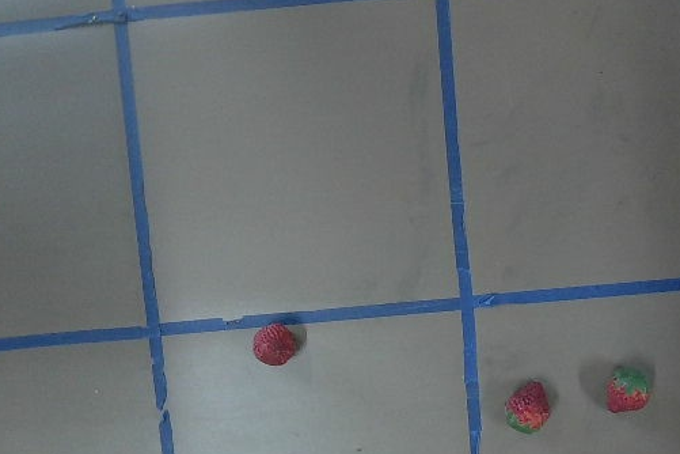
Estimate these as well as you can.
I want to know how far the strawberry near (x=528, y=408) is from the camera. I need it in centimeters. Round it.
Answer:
47
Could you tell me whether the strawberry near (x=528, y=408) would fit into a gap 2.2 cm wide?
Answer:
No.
